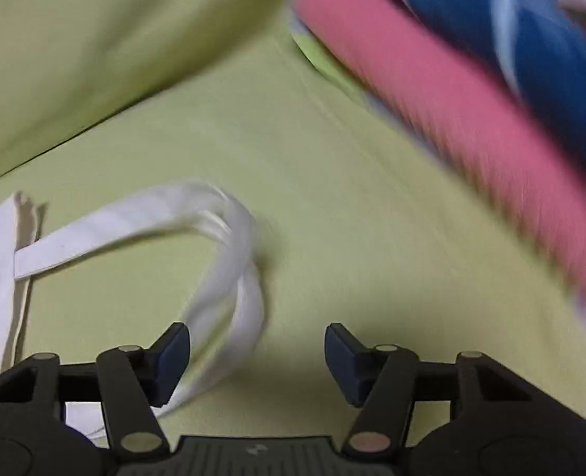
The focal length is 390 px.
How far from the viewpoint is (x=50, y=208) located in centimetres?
29.3

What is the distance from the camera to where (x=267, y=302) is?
0.21 m

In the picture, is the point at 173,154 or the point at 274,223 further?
the point at 173,154

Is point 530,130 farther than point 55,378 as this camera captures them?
Yes

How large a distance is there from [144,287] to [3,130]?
0.35 meters

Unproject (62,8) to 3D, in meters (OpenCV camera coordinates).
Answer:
(-0.244, -0.255, 0.328)

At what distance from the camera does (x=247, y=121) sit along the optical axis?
327mm

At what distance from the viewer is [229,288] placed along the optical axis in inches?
7.77

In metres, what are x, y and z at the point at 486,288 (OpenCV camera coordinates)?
(0.108, 0.027, 0.201)

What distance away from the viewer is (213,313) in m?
0.19

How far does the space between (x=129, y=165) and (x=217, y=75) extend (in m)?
0.15

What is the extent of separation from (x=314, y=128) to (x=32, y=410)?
11.26 inches

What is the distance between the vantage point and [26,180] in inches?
13.22

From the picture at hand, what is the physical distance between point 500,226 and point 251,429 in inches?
7.40

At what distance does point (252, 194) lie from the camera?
26.2 cm

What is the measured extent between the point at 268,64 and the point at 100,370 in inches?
15.37

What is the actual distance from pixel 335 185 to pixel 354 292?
0.276 ft

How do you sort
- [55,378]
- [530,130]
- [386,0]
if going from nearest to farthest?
[55,378] → [530,130] → [386,0]

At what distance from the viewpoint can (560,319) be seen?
18.1cm

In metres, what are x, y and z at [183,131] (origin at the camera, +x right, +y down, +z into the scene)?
(-0.094, -0.094, 0.331)

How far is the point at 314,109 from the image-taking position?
33.0 cm

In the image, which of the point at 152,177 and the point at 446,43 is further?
the point at 152,177

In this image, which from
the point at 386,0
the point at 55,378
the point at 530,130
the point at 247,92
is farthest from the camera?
the point at 247,92
